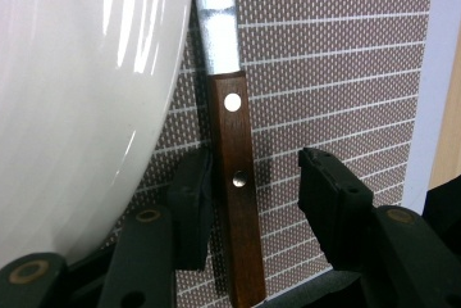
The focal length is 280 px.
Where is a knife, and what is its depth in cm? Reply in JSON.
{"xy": [222, 17], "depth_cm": 7.4}
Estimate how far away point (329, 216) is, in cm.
7.7
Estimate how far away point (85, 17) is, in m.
0.051
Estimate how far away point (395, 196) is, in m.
0.163
